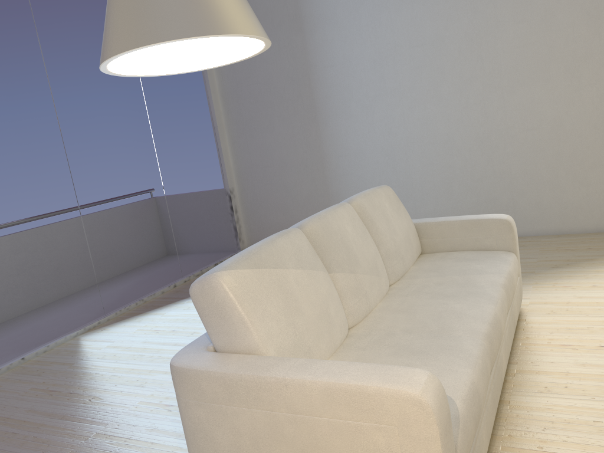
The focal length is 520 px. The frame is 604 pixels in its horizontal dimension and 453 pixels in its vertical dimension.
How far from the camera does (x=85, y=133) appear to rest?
4.27 m

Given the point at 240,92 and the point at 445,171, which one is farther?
the point at 240,92

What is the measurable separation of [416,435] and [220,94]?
509 centimetres

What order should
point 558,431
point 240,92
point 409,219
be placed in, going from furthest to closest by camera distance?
point 240,92
point 409,219
point 558,431

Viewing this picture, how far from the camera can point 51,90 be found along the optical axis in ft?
13.2

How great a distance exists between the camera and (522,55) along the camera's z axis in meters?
4.43

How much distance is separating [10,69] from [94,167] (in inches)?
36.9

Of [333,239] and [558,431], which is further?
[333,239]

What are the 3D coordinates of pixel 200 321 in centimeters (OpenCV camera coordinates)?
(-76, 71, 390)

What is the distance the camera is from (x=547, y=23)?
4.29 metres

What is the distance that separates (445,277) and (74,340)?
2.80 m

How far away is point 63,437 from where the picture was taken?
2509 millimetres

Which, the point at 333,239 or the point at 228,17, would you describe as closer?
the point at 228,17

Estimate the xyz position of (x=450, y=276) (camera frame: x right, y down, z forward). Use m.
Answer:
(0.77, 0.26, 2.71)

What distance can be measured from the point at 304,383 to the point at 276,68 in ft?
14.9

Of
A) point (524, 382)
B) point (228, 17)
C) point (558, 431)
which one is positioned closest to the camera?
point (228, 17)

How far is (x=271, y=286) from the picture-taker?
184 centimetres

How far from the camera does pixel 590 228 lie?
4.49 m

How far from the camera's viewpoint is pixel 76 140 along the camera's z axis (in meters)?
4.18

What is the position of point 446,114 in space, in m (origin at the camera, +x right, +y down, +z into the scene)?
(1.33, -1.03, 4.81)

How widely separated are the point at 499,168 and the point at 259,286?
3575 millimetres

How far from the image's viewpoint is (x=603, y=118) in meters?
4.27

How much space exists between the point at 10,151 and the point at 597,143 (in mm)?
4551
